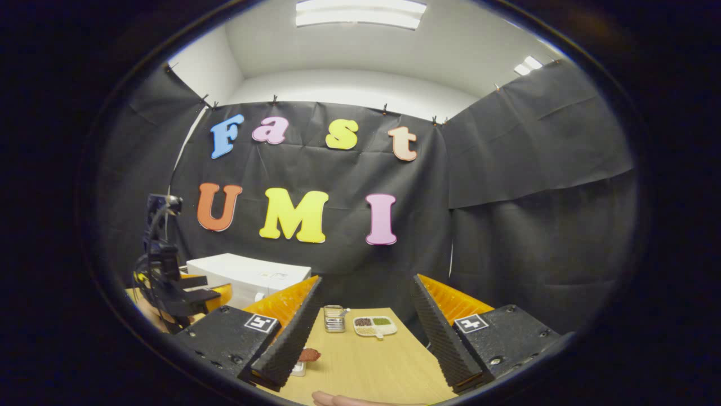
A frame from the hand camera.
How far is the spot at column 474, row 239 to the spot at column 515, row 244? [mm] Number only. 254
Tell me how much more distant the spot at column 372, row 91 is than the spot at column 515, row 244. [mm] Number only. 948
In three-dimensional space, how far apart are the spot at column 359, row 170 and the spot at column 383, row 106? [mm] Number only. 650
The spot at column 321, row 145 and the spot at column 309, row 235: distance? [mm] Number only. 602
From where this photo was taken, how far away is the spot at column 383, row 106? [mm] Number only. 1156
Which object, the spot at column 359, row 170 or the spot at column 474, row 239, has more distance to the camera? spot at column 359, row 170
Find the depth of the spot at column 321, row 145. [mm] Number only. 1010
